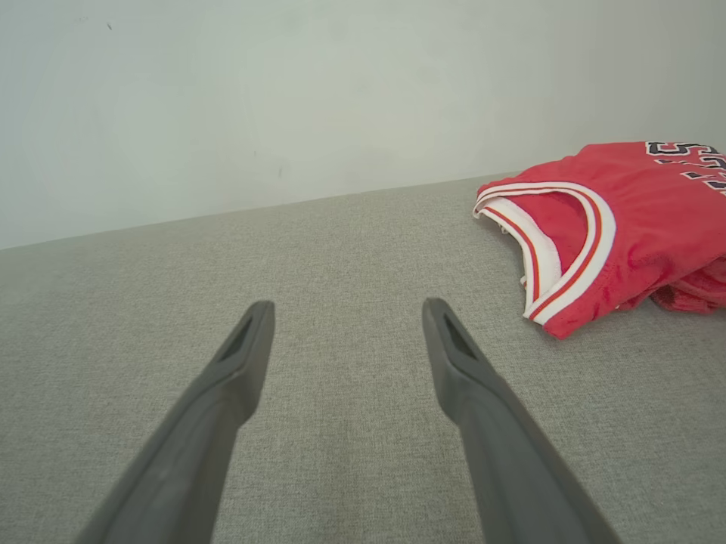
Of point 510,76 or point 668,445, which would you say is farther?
point 510,76

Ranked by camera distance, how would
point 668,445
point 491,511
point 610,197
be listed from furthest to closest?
point 610,197 → point 668,445 → point 491,511

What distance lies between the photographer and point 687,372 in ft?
0.643

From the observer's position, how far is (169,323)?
284 mm

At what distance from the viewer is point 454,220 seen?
364 millimetres

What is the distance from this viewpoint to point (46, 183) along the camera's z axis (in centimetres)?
64.5

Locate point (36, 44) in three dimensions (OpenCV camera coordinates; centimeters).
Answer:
(-47.6, -33.2, 53.9)

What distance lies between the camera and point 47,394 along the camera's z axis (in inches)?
9.53

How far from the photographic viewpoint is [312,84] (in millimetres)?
571

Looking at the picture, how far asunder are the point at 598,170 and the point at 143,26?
606mm

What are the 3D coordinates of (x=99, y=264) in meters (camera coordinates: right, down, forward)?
(-0.281, -0.008, 0.392)

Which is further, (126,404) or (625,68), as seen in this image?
(625,68)

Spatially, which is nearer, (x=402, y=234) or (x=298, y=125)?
(x=402, y=234)

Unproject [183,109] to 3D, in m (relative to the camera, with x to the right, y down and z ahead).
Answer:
(-0.277, -0.251, 0.587)

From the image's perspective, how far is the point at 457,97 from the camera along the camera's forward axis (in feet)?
1.897

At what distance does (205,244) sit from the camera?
1.310 ft

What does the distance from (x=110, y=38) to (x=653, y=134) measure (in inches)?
32.68

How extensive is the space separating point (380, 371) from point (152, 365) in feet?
0.520

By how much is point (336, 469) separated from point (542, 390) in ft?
0.389

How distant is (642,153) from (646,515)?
10.50 inches

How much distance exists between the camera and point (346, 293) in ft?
0.933

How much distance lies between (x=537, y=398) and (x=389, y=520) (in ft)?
0.329

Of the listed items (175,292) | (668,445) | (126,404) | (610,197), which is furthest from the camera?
(175,292)
